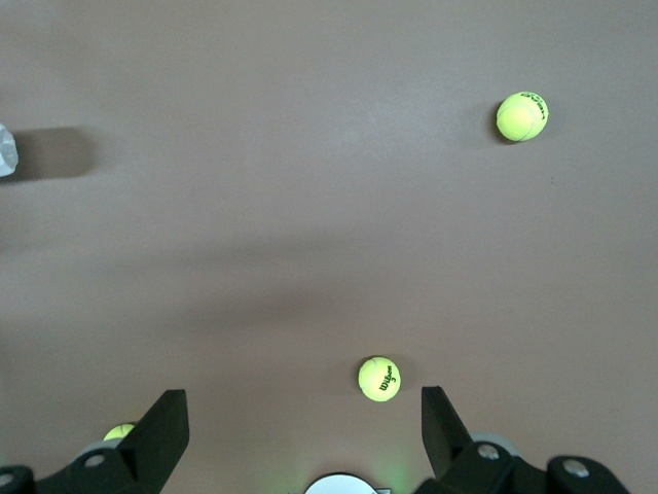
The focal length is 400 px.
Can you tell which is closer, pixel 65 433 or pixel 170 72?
pixel 170 72

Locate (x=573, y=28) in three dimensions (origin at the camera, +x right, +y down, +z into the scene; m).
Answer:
(0.351, -0.320, 0.572)

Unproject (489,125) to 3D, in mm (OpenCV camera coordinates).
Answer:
(241, -188, 602)

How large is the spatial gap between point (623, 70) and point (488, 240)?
31.1 cm

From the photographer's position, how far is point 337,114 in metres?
0.607

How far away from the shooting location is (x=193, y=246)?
65.5cm

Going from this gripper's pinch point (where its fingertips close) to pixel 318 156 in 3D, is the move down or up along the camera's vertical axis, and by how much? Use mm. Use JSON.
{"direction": "up", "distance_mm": 203}

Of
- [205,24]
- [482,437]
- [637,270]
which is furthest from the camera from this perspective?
[482,437]

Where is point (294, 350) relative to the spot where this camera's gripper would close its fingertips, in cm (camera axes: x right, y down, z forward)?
(-5.3, 11.5, 52.1)

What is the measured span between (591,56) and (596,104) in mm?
69

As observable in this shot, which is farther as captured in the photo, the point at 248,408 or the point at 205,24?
the point at 248,408

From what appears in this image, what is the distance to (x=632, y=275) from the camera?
64.0 cm

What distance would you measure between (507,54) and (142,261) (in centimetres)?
65.9

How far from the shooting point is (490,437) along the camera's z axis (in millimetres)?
698

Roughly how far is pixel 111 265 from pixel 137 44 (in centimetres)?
35.1

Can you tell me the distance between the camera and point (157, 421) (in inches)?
4.94

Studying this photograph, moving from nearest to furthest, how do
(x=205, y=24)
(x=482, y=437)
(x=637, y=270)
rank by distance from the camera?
(x=205, y=24)
(x=637, y=270)
(x=482, y=437)

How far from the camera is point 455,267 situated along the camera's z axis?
648 mm

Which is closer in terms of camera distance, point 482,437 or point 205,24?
point 205,24

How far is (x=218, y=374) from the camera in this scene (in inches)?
27.48

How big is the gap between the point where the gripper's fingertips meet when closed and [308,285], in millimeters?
498

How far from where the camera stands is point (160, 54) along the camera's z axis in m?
0.597

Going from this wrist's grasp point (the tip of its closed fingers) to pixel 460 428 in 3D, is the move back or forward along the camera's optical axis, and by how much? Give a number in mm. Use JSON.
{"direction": "back", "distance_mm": 47}

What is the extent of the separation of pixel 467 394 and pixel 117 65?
0.782m

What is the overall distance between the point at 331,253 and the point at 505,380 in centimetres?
37.3

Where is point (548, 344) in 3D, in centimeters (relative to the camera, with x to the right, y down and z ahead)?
(36.7, 16.2, 66.8)

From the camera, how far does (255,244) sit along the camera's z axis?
65.1 centimetres
